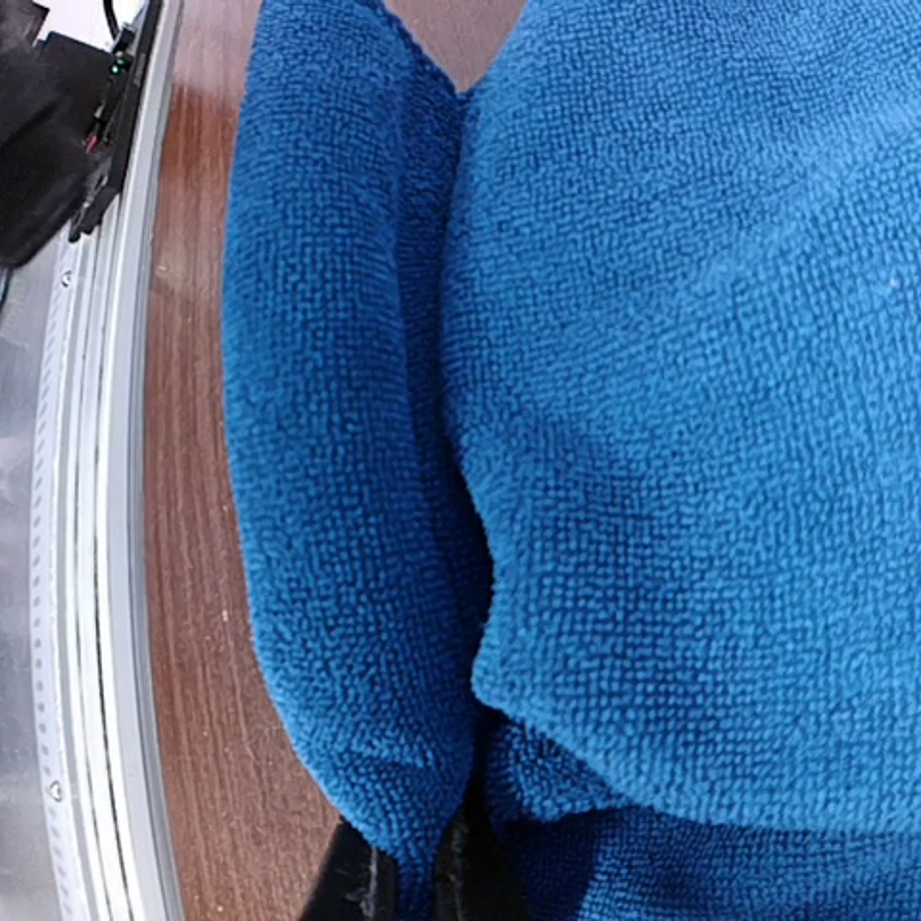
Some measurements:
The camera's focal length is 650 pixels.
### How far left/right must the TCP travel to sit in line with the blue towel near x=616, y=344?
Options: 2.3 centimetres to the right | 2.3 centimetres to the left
2.3 centimetres to the right

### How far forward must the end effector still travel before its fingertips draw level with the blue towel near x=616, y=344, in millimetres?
11 millimetres

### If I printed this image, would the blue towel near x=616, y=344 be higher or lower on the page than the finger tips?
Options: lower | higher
higher

